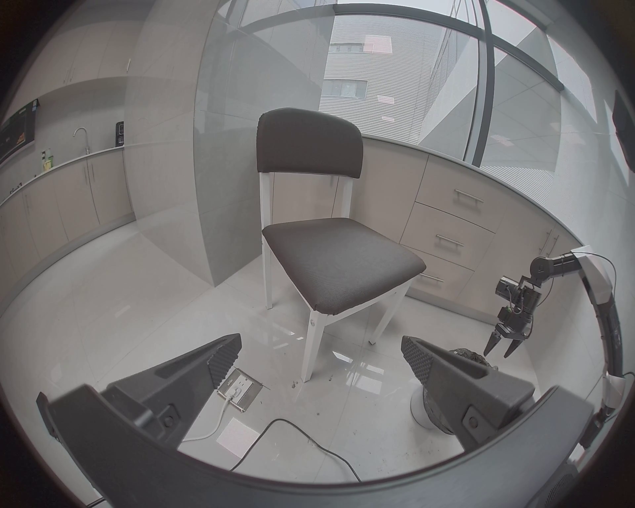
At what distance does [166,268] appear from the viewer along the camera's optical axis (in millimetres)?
839

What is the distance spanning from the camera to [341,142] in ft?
1.69

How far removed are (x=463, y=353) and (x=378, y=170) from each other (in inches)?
30.94

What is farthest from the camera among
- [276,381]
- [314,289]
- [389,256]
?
[276,381]

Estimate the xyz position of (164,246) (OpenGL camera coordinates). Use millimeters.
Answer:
(-1040, 50, -916)

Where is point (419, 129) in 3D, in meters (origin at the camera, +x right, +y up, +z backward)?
(0.758, 0.929, -0.989)

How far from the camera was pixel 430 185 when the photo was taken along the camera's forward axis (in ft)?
2.11

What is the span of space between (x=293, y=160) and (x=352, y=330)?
723mm

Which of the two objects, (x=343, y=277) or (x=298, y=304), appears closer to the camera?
(x=343, y=277)

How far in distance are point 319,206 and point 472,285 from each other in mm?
962

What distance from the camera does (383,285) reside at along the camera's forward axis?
34.7cm

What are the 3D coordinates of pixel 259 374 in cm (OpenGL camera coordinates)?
(-20.9, -43.0, -51.4)

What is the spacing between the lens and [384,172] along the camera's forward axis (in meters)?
0.70

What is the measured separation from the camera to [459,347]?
2.229ft

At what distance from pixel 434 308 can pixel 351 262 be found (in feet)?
2.95

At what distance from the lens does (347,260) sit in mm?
393

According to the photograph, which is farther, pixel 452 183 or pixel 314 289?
pixel 452 183

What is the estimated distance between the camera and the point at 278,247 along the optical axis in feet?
1.38

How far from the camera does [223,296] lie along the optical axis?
0.78 meters

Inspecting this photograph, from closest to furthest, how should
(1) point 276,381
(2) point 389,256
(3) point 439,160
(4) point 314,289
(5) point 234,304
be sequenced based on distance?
(4) point 314,289
(2) point 389,256
(1) point 276,381
(3) point 439,160
(5) point 234,304

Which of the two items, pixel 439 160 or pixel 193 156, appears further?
pixel 439 160

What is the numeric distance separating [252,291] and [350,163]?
29.41 inches

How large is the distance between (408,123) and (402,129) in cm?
6.5
